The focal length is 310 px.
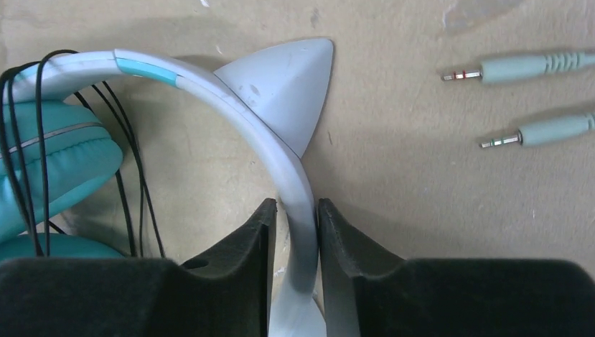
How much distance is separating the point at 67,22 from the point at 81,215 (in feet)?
0.36

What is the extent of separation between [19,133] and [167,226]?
0.08 metres

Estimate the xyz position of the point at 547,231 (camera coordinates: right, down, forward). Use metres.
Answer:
(0.112, 0.028, 0.136)

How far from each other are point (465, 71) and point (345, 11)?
0.181ft

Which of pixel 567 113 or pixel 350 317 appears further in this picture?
pixel 567 113

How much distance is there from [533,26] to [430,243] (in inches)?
3.91

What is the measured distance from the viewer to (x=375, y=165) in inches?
5.70

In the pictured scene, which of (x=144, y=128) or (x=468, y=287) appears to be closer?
(x=468, y=287)

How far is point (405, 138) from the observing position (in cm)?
13.9

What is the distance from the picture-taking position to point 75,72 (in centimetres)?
12.8

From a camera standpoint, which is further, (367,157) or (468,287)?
(367,157)

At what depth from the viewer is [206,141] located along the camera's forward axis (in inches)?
6.30

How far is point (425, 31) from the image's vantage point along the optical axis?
12.6 cm

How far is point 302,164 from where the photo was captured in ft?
0.50

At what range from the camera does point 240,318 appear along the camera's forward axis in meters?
0.07

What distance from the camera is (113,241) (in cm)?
19.1

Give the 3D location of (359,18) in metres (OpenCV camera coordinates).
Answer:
(0.026, -0.063, 0.130)
